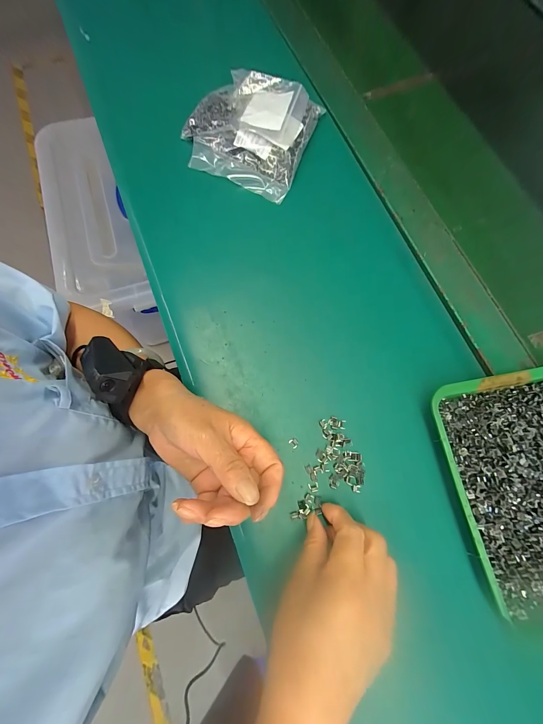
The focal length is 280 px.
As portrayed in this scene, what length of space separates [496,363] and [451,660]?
749mm

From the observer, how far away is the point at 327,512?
0.23 meters

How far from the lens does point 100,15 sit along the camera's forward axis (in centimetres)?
56.9

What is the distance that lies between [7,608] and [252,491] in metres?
0.15

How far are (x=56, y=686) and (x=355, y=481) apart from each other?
0.782ft

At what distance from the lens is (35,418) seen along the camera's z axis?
19.4cm

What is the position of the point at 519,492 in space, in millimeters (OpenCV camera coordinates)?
(218, 114, 242)

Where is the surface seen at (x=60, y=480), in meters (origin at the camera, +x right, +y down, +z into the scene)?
(-0.147, 0.083, 0.193)

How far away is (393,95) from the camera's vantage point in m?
0.42

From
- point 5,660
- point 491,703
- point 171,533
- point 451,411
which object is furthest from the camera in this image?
point 491,703

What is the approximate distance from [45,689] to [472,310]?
455 millimetres

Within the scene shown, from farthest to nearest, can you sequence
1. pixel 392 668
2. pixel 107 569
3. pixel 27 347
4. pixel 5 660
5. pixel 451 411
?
pixel 392 668 > pixel 451 411 > pixel 27 347 > pixel 107 569 > pixel 5 660

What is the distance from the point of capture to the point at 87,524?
8.09 inches

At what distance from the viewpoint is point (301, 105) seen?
346mm

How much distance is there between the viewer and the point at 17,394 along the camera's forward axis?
196 mm

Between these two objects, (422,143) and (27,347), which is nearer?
(27,347)

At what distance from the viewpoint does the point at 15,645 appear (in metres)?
0.15

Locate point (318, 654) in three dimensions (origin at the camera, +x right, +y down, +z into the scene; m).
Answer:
(0.028, 0.174, 0.164)

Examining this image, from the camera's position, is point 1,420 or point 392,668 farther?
point 392,668

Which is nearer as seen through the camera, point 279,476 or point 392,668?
point 279,476

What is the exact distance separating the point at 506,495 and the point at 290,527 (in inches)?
7.53

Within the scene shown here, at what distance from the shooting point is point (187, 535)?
39.0cm

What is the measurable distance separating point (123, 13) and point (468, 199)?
74.2 centimetres
